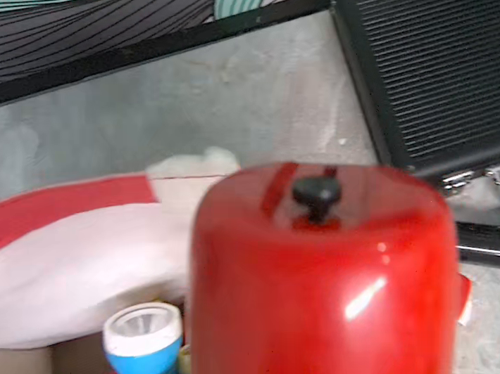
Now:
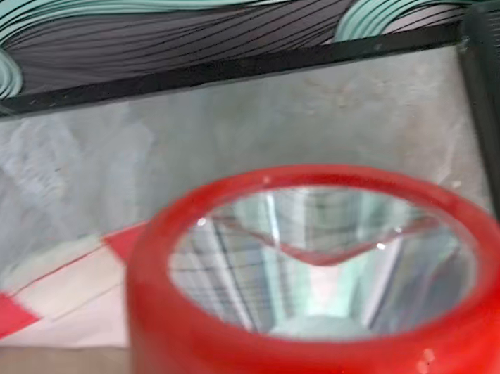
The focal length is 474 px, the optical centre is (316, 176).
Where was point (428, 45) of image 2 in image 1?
[307, 11]
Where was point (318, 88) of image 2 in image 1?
[202, 67]
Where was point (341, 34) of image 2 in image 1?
[219, 11]
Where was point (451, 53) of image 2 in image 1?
[326, 16]
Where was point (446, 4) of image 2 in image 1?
out of view
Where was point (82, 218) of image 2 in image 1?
out of view
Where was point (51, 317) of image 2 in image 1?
out of view
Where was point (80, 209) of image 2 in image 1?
out of view
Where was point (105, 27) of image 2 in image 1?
out of view
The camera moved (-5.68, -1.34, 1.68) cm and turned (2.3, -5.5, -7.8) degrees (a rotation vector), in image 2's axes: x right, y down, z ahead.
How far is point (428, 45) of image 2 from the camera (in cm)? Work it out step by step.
Match in image 1: (307, 11)
Lens distortion: small, but non-square pixels can throw off triangulation
Estimated depth ≈ 49.0 cm
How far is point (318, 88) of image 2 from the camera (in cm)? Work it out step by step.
Match in image 1: (202, 67)
Lens distortion: small, but non-square pixels can throw off triangulation
Estimated depth ≈ 46.8 cm
